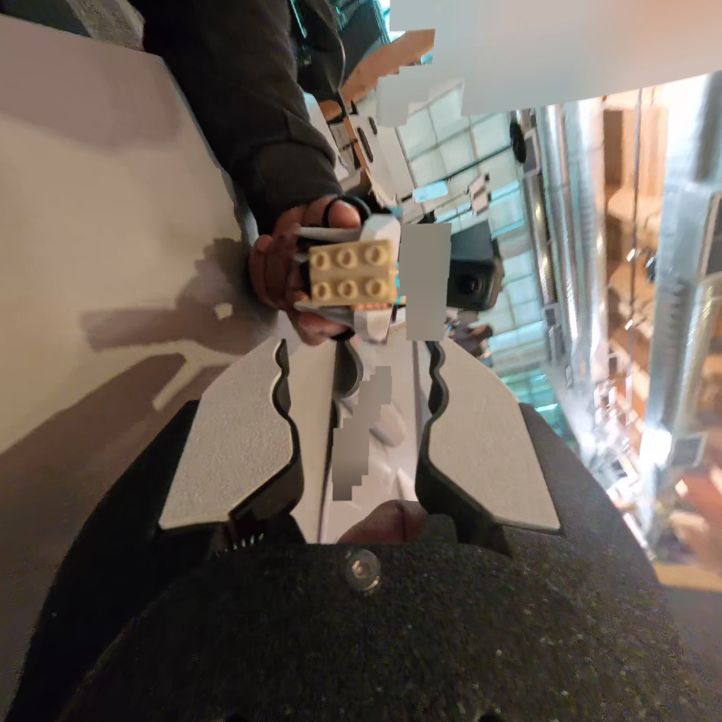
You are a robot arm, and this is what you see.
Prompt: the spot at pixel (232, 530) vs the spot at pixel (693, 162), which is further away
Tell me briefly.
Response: My answer is the spot at pixel (693, 162).

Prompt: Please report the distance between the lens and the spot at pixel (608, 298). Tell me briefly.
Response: The depth is 4.94 m.

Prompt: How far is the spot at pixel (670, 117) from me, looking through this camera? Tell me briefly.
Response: Depth: 2.03 m.

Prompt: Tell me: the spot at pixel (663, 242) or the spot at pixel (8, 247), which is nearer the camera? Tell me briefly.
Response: Going with the spot at pixel (8, 247).

